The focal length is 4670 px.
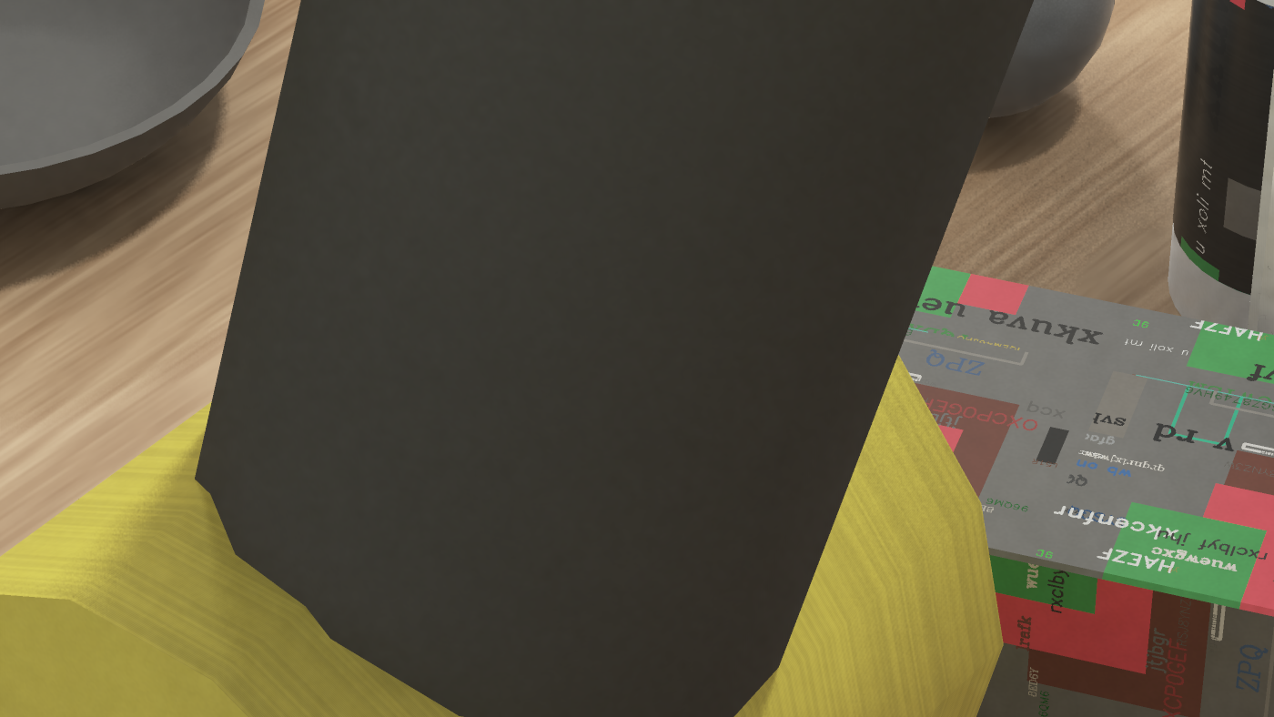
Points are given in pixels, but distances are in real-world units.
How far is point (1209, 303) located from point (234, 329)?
355 millimetres

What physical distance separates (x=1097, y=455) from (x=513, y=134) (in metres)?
0.278

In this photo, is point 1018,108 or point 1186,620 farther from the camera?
point 1018,108

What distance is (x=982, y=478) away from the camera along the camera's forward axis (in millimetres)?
778

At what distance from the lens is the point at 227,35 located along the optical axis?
0.963 meters

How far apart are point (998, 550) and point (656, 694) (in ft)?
0.572

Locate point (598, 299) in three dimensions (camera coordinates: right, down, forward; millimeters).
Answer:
(-4, -7, 537)

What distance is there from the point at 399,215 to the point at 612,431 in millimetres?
37

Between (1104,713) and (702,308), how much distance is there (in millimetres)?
256

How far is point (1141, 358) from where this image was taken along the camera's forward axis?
0.803 m

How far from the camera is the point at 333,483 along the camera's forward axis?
578mm

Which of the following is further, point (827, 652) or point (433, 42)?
point (827, 652)

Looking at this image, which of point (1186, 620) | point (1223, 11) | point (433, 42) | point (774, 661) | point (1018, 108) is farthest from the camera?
point (1018, 108)

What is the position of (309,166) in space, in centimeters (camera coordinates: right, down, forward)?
(-3.9, -2.3, 55.7)

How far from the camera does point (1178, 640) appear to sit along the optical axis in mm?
762

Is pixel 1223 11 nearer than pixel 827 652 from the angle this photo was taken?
No

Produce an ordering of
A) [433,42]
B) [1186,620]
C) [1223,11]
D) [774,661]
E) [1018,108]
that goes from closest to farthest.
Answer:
[433,42] < [774,661] < [1186,620] < [1223,11] < [1018,108]

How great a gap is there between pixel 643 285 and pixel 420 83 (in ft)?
0.114

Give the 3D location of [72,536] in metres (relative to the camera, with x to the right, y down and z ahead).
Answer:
(-0.074, 0.023, 0.616)

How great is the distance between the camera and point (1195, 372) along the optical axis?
2.626ft

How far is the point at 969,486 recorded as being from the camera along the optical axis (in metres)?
0.657

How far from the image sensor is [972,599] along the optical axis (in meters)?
0.661

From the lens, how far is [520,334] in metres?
0.544
